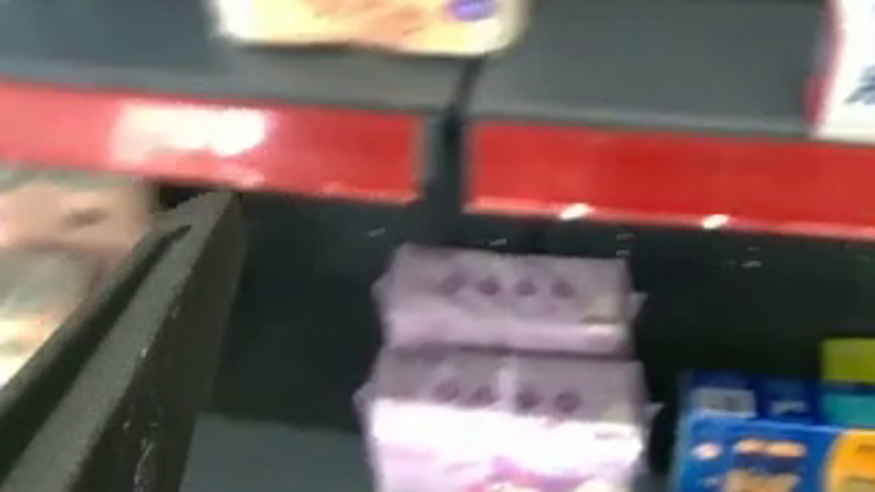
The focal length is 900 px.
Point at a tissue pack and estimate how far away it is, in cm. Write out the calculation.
Pixel: (507, 430)
Edges: (365, 421), (642, 442)
Apparent span = √((642 − 365)² + (442 − 421)²) = 278 px
Actual span ≈ 20.1 cm
Distance = focal length × actual span / apparent span = 900 × 20.1 / 278 = 65.1 cm
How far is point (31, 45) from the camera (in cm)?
43.8
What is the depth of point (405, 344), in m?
0.706
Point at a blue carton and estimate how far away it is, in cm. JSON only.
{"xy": [799, 449], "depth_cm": 61.5}
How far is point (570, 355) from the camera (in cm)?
71.4
